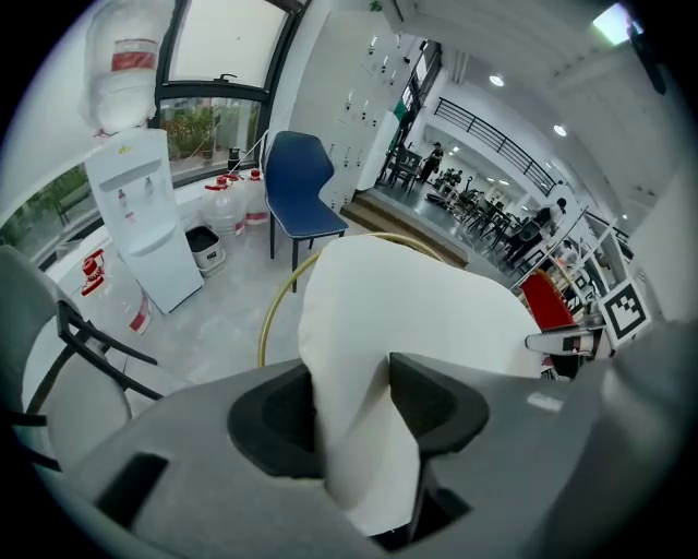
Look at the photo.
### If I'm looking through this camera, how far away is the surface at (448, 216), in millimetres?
3036 millimetres

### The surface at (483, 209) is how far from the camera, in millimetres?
2850 millimetres

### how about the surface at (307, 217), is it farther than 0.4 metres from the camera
yes

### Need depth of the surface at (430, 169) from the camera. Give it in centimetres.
395.9 centimetres

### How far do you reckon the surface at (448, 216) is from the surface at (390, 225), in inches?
76.1 inches

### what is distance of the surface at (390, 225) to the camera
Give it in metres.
1.992 metres

